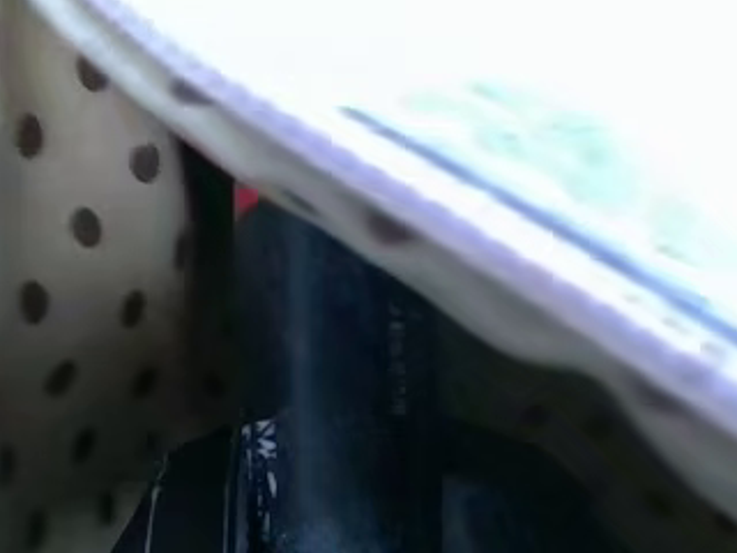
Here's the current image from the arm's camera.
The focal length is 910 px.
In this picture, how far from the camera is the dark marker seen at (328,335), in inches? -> ~3.0 in
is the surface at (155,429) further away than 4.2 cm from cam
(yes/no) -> yes
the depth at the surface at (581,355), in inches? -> ~2.5 in
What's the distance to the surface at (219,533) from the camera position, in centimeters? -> ~7.0 cm
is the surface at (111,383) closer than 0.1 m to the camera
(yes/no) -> yes
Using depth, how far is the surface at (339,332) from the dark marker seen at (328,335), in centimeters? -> ~0.1 cm
